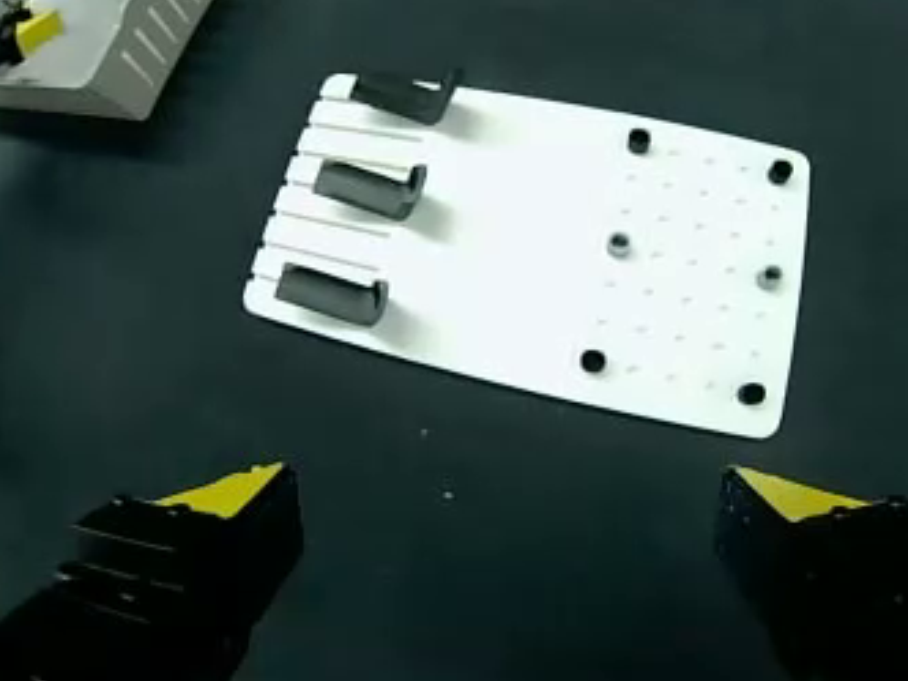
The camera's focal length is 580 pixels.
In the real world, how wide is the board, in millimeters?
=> 158 mm
